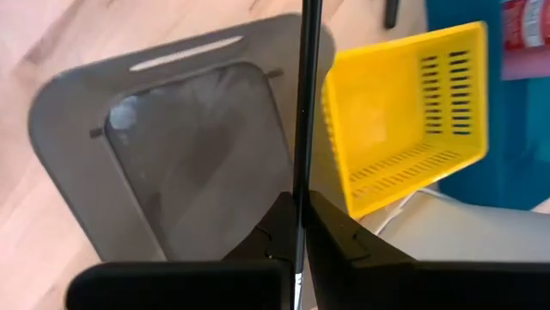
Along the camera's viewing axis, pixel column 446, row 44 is 236 millimeters out.
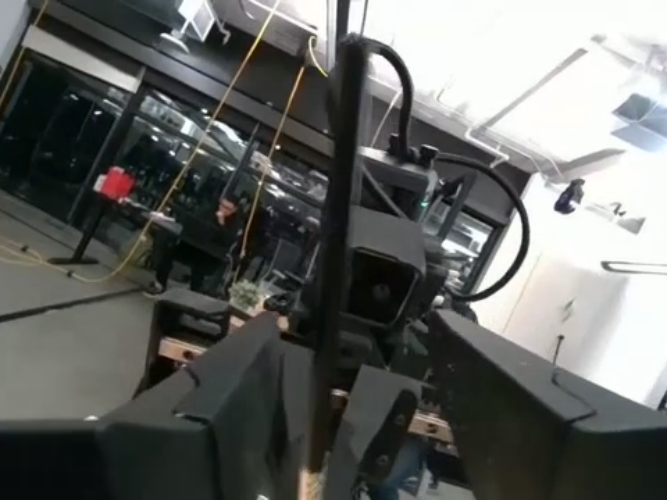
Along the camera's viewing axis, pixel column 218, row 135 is 5010 millimeters out.
